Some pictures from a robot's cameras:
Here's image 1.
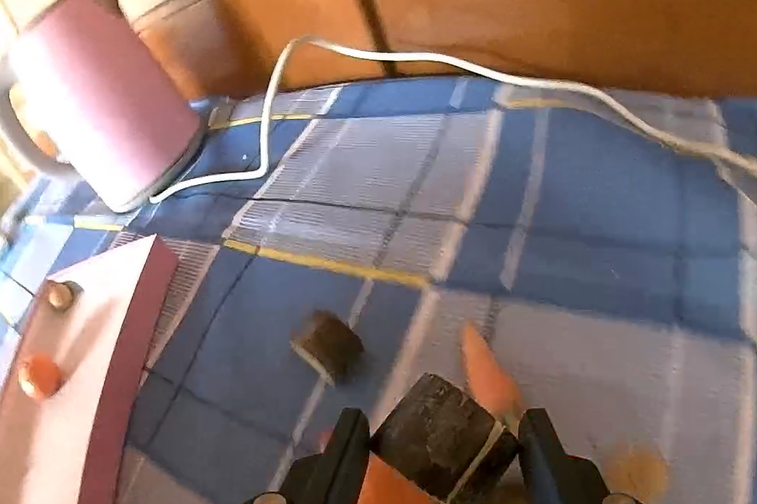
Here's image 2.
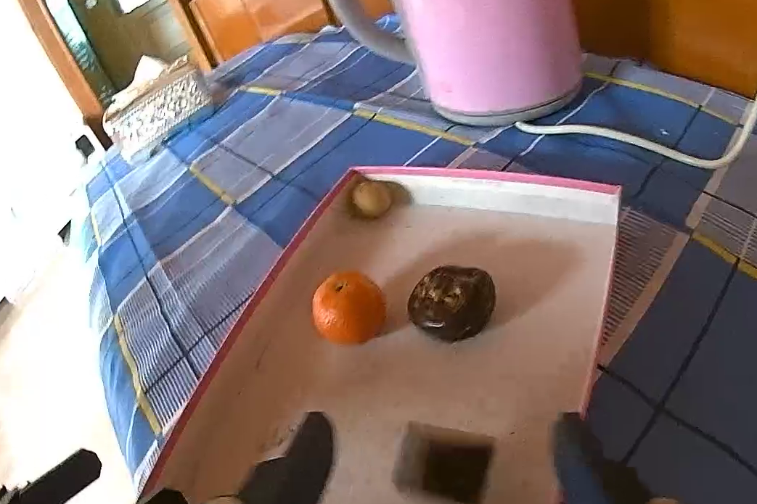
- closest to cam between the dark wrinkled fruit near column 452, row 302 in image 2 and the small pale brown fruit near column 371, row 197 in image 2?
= dark wrinkled fruit
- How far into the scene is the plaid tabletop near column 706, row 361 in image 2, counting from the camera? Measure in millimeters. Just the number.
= 194
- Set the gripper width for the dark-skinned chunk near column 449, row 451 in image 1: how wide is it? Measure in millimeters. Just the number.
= 32
